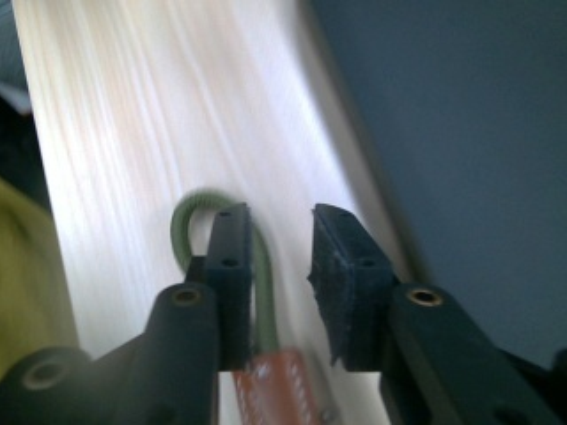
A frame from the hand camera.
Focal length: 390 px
Give a pixel on the brown tag, and its distance along the optical axis in m.
<280, 390>, 0.110 m
Where along the depth axis is the point at <117, 358>, counting from the camera? Answer in a sentence.
It's about 0.059 m away.
